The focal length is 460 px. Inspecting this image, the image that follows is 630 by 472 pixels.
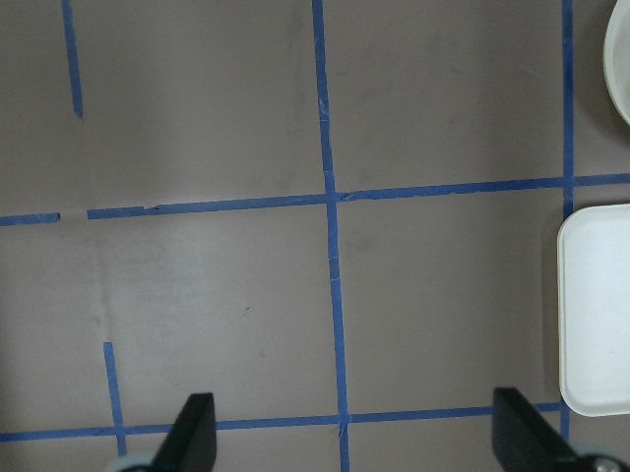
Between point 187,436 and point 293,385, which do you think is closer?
point 187,436

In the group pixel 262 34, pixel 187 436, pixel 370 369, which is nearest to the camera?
pixel 187 436

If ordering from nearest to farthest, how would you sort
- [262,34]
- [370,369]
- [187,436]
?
[187,436] → [262,34] → [370,369]

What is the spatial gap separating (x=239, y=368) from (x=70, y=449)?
21.5 cm

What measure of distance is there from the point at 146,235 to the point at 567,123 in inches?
17.30

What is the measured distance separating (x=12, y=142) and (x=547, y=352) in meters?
0.597

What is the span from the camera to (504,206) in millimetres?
464

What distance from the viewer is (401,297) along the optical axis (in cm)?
47.9

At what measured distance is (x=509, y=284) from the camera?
476 mm

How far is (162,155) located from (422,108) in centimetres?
26.4

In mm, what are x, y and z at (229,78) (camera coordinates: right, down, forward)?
(-85, -157, 450)

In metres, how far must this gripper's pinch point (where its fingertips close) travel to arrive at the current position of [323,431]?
0.376

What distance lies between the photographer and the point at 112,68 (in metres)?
0.450

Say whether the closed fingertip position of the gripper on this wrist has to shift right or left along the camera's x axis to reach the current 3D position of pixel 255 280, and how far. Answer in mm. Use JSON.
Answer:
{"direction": "left", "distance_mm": 76}

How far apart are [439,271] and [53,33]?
45.3 cm

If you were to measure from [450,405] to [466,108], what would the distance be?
313 millimetres

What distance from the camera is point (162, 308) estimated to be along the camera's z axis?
1.587 ft

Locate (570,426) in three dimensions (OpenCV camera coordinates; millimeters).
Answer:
(278, 207, 498)

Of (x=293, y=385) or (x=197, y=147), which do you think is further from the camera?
(x=293, y=385)

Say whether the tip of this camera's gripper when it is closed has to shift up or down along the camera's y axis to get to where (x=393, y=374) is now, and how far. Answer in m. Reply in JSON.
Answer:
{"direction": "down", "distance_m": 0.089}

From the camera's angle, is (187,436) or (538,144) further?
(538,144)

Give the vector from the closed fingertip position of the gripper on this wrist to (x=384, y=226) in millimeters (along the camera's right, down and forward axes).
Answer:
(58, -69, 308)

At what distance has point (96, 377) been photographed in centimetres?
49.5

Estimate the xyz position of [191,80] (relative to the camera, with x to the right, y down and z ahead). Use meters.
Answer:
(-0.123, -0.156, 0.451)

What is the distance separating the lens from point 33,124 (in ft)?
1.507

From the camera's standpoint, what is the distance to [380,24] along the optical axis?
0.439 m

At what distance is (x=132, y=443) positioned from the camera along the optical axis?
50.3cm
